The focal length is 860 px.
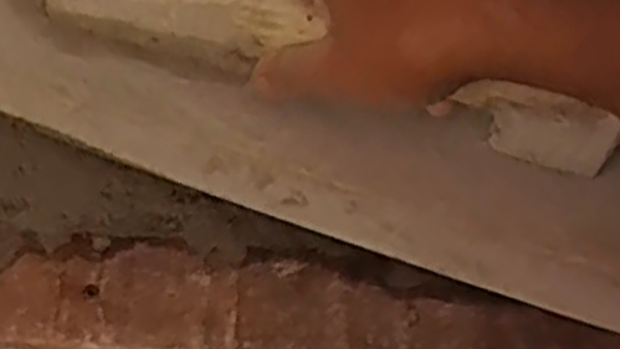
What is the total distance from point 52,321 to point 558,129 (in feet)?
0.789

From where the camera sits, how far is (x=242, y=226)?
0.412 m

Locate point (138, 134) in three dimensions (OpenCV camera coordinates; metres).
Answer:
(-0.081, -0.019, 0.405)

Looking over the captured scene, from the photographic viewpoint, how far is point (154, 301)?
0.391m

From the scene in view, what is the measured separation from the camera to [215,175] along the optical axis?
399mm

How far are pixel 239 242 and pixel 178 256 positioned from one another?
3.0 centimetres

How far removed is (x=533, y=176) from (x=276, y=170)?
12.0 cm

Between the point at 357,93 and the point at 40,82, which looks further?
the point at 40,82

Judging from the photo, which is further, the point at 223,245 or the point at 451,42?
the point at 223,245

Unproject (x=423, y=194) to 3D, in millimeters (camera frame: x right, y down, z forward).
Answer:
(52, 9, 396)

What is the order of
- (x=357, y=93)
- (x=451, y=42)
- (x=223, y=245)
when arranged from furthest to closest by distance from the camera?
(x=223, y=245) > (x=357, y=93) > (x=451, y=42)

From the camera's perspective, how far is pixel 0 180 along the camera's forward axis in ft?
1.328

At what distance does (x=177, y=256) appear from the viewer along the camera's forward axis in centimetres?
39.7

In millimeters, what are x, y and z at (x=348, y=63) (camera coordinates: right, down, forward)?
(16, -46, 360)

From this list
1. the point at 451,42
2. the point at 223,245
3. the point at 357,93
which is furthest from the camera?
the point at 223,245

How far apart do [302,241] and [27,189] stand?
0.438ft

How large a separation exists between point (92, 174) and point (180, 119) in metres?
0.052

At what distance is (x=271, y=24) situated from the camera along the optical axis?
0.379 metres

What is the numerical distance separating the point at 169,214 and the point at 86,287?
5.2 centimetres

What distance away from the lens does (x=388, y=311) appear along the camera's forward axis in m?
0.405

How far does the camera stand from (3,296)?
1.254 ft

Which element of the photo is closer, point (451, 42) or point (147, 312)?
point (451, 42)

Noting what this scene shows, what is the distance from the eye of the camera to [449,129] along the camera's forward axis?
1.355 feet
